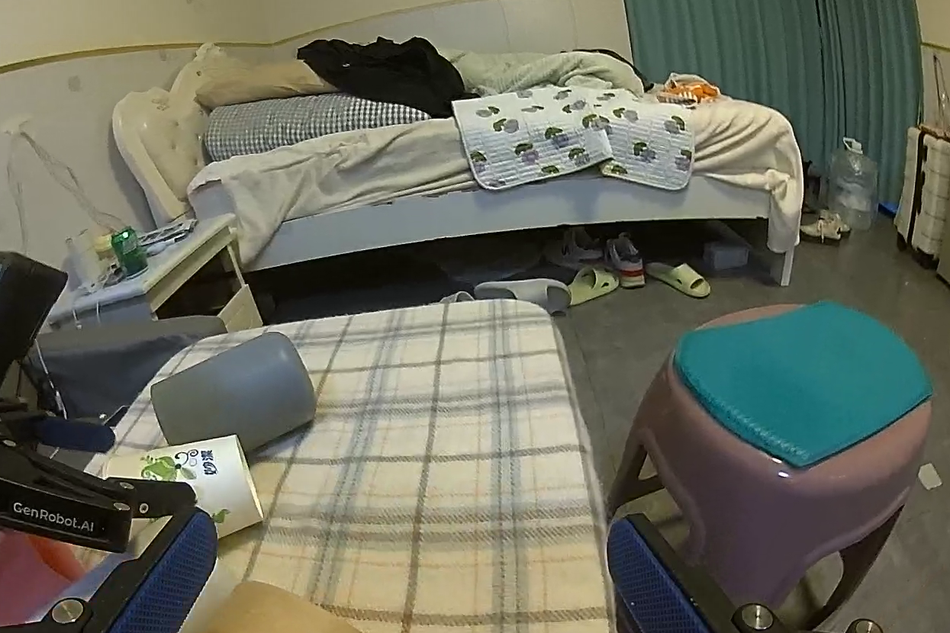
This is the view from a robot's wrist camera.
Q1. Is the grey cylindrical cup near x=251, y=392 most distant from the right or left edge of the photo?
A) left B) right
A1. B

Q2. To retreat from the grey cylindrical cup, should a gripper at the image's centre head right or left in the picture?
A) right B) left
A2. A

